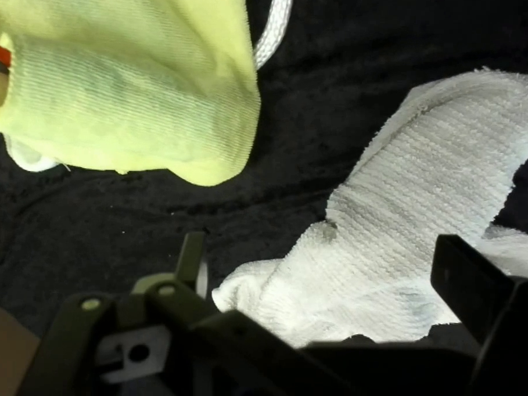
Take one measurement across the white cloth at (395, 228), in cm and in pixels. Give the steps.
Real size ≈ 13.3 cm
Opposite edges: (370, 141), (426, 335)
Size in the image = √((426 − 370)² + (335 − 141)²) = 202 px
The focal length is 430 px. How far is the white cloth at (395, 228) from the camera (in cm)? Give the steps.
Depth = focal length × real size ÷ size in the image = 430 × 13.3 ÷ 202 = 28.3 cm
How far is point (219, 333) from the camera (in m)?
0.090
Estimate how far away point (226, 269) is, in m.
0.396
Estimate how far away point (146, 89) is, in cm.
22.8
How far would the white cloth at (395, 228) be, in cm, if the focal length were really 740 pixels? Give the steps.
Depth = focal length × real size ÷ size in the image = 740 × 13.3 ÷ 202 = 48.7 cm
